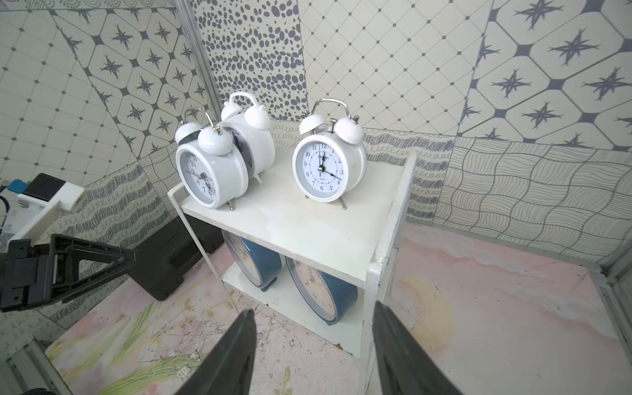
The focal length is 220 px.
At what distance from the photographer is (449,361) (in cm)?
42.4

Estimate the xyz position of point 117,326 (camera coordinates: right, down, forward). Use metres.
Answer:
(-0.477, 0.304, 0.539)

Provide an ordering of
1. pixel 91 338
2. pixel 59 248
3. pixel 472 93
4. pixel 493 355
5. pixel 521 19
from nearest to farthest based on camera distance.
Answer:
pixel 59 248 → pixel 521 19 → pixel 493 355 → pixel 472 93 → pixel 91 338

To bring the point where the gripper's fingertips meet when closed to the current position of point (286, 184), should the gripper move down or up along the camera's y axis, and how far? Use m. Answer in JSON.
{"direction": "up", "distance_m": 0.063}

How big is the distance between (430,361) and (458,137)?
602mm

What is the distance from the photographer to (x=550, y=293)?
19.60 inches

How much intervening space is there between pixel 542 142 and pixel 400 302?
1.468ft

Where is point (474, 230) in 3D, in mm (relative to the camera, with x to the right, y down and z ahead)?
(478, 103, 654)

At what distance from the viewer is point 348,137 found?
9.07 inches

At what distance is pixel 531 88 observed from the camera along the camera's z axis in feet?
1.436

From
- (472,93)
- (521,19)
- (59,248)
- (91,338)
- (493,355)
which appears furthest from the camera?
(91,338)

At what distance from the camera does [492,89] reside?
46.4 centimetres

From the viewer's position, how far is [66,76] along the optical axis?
19.72 inches

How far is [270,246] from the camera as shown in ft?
0.825

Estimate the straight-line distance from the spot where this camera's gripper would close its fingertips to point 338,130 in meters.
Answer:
0.180

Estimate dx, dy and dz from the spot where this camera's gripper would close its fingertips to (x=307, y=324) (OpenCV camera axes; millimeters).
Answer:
(-10, 139, 249)

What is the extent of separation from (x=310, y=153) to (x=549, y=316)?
0.612 m

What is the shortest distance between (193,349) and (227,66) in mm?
765

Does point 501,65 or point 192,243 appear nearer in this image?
point 501,65

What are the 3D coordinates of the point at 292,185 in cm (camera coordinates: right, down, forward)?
(-3.0, -1.1, 32.7)

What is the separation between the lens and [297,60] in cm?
62.6

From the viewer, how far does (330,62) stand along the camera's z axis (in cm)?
58.8

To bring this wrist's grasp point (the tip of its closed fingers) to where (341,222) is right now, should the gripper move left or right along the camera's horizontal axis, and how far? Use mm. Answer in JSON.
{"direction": "right", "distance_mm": 33}

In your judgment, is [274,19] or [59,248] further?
[274,19]

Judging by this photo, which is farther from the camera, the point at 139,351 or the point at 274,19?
the point at 274,19

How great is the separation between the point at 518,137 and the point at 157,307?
94.3 cm

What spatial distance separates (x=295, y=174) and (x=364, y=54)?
42.6cm
